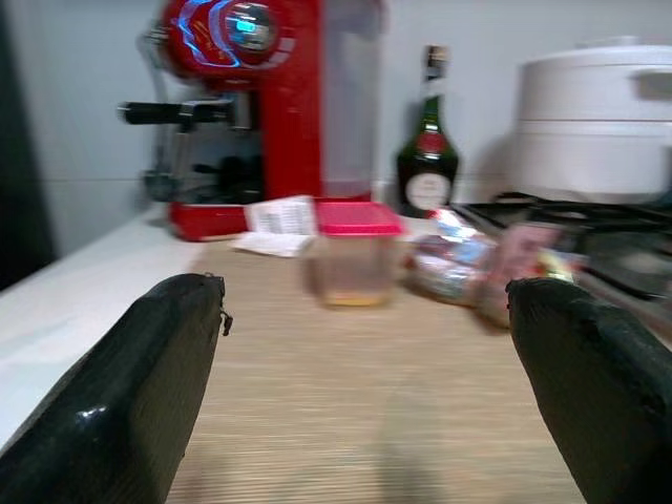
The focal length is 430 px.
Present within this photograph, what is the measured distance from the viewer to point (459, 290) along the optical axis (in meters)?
0.30

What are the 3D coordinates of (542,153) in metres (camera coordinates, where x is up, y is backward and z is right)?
(0.112, -0.500, 0.248)

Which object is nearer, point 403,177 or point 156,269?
point 156,269

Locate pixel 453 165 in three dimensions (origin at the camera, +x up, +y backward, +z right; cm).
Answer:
(11.5, -58.6, 16.5)

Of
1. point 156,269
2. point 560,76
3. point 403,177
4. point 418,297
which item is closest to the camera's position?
point 418,297

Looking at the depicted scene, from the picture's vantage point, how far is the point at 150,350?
6.5cm

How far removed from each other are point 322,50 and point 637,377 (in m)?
0.44

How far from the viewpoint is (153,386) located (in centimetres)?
6.4

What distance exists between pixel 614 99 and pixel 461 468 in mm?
445

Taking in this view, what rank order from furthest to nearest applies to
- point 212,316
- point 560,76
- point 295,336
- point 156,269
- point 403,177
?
point 403,177 → point 560,76 → point 156,269 → point 295,336 → point 212,316

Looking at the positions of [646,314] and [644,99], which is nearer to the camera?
[646,314]

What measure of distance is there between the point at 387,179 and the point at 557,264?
16.57 inches

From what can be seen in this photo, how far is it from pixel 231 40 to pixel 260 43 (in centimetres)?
2.9

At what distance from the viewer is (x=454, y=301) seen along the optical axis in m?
0.31

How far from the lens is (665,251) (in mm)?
397

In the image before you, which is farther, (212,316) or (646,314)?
(646,314)

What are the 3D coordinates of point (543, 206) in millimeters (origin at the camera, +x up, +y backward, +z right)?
(52, -526, 261)

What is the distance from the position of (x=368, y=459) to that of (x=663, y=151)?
0.49m

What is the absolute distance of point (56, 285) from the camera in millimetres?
354

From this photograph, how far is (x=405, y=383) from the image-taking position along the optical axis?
0.729 feet

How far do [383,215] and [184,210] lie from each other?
0.26m

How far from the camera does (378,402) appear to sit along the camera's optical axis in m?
0.21

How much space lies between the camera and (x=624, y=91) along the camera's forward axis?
442 mm
